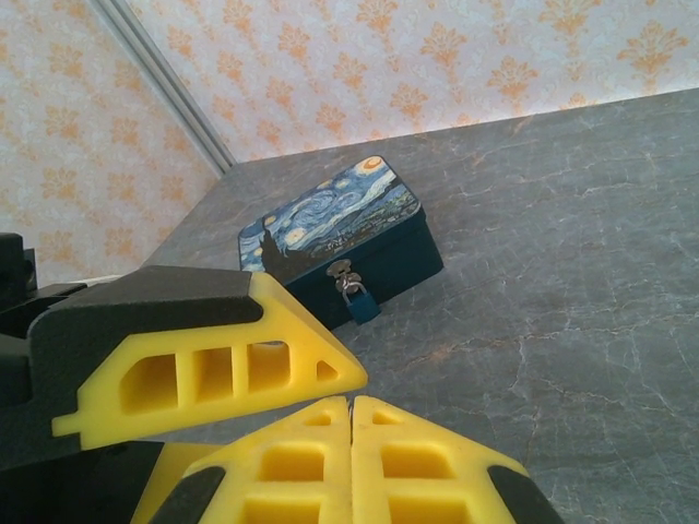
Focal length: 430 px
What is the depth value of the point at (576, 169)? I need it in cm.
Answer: ~41.6 cm
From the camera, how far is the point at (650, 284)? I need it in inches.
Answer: ~11.8 in
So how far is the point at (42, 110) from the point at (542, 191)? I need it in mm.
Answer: ~692 mm
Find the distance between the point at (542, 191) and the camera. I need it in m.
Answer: ~0.414 m
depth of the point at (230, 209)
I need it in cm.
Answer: ~69.3 cm
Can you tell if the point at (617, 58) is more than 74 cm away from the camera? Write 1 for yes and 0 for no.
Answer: 0
